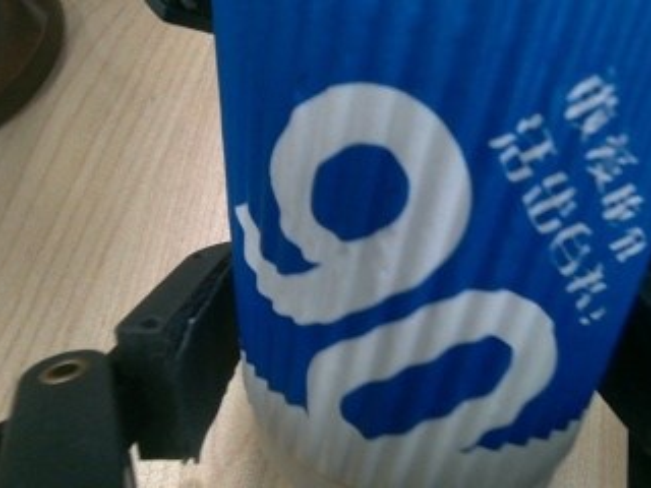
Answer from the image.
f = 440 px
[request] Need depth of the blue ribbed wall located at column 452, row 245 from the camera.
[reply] 1.9 in
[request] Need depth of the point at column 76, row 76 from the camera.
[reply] 6.7 in
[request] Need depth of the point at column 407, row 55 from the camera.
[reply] 1.6 in
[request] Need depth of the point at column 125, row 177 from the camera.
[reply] 6.3 in
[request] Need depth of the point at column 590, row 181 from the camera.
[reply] 1.8 in
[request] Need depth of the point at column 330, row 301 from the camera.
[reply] 2.1 in
